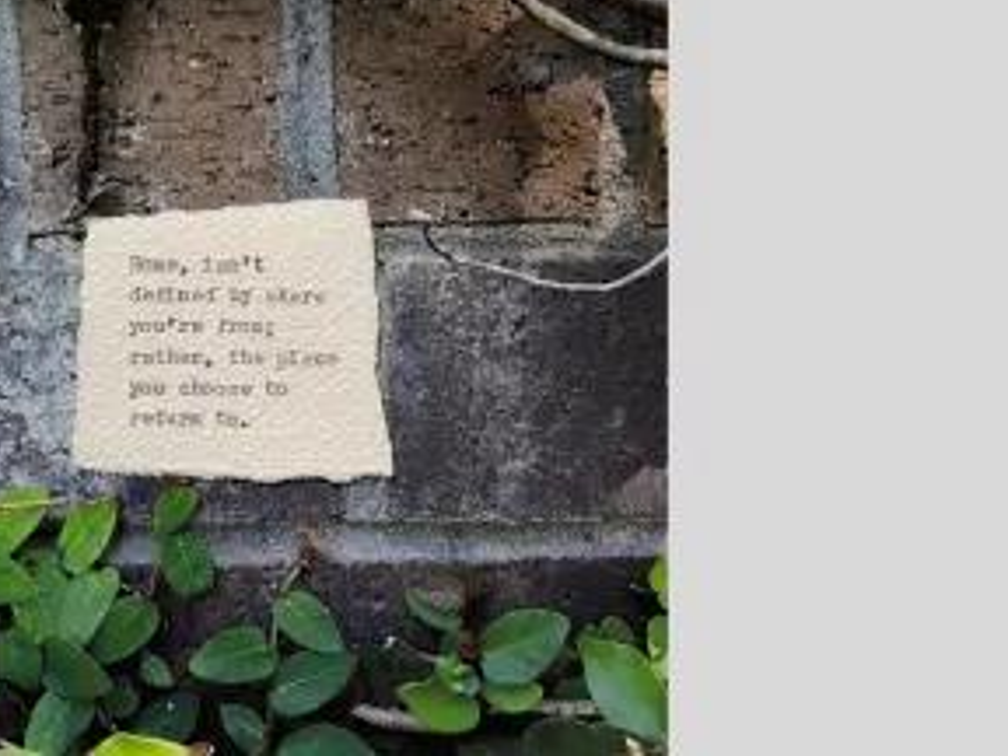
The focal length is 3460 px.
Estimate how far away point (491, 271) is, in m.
0.717
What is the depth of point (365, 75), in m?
0.717
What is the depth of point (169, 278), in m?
0.715
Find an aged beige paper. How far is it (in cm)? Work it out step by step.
Location: (232, 344)
Endpoints: (78, 348), (376, 341)
Span in pixels = sqrt((376 - 78)^2 + (348 - 341)^2) = 298 px
Actual span ≈ 6.1 cm
Depth = focal length * actual span / span in pixels = 3460 * 6.1 / 298 = 70.8 cm
